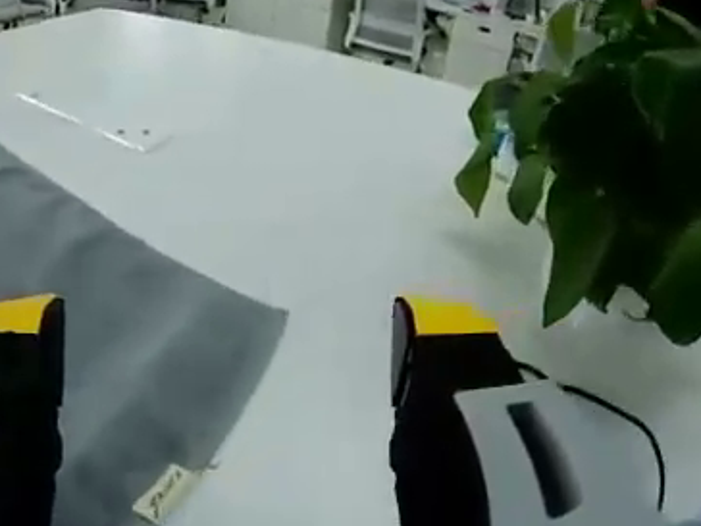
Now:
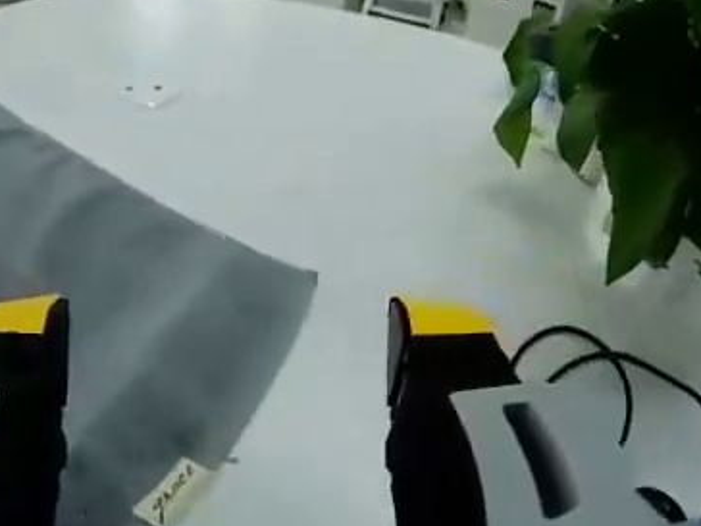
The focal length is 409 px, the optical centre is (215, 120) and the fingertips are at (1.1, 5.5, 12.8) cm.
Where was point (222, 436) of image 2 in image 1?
[204, 447]
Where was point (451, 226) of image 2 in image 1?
[411, 270]
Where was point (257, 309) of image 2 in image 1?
[233, 342]
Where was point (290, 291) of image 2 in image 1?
[263, 327]
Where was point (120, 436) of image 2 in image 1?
[116, 445]
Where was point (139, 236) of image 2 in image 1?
[131, 275]
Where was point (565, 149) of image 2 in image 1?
[515, 205]
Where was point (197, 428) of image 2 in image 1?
[184, 439]
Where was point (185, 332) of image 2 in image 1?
[172, 360]
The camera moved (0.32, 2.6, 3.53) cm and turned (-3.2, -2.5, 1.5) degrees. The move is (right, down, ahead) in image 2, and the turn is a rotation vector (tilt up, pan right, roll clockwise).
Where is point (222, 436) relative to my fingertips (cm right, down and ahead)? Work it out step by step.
Match in image 1: (204, 447)
Lens distortion: too large to triangulate
Depth ≈ 15.2 cm
Right of the camera ≈ 0.3 cm
Down from the camera ≈ 15.1 cm
Offset = (right, down, depth) - fingertips = (0.3, 15.1, 15.2) - (1.1, 5.5, 12.8) = (-0.8, 9.6, 2.4) cm
Between the fingers? no
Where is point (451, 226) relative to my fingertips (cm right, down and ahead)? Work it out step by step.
Match in image 1: (411, 270)
Lens distortion: too large to triangulate
Depth ≈ 27.5 cm
Right of the camera ≈ 18.6 cm
Down from the camera ≈ 8.3 cm
Offset = (right, down, depth) - fingertips = (18.6, 8.3, 27.5) - (1.1, 5.5, 12.8) = (17.5, 2.8, 14.7) cm
Between the fingers? no
